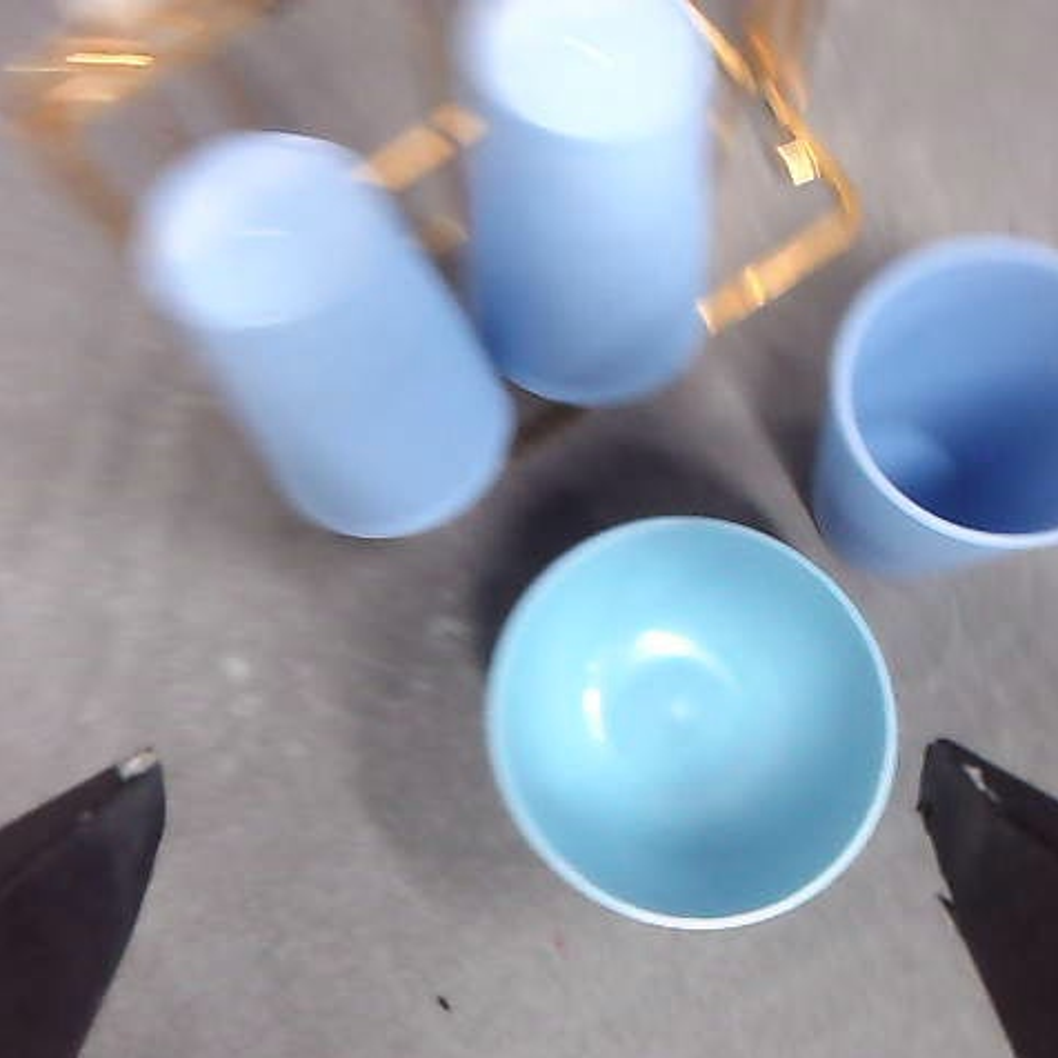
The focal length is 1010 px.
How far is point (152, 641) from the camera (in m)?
0.378
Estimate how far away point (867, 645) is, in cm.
30.1
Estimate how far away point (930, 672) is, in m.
0.353
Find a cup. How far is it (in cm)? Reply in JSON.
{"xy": [354, 372], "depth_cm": 26.6}
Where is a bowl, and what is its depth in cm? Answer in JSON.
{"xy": [690, 712], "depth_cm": 34.6}
